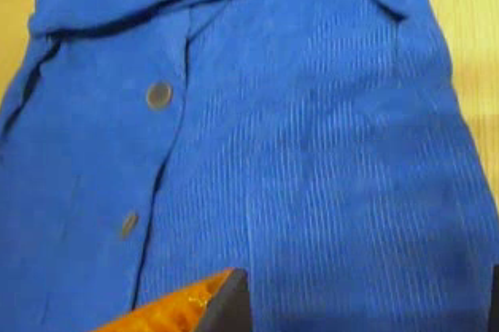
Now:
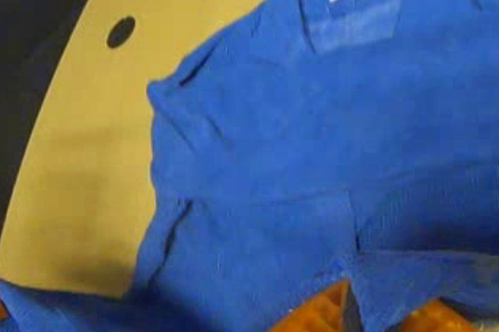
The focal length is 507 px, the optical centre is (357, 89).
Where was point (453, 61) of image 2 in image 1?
out of view
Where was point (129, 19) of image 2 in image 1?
out of view
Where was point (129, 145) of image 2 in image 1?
[20, 22]
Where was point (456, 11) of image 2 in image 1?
out of view
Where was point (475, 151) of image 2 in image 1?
out of view
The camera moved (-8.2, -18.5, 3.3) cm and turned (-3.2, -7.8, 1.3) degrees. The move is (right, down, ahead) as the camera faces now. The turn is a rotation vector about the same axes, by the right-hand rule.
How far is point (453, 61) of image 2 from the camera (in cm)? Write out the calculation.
Same point in image 1: out of view, so can't triangulate
Depth by eye ≈ 39.5 cm
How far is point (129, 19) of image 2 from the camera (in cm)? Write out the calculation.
Same point in image 1: out of view, so can't triangulate
Depth by eye ≈ 66.7 cm
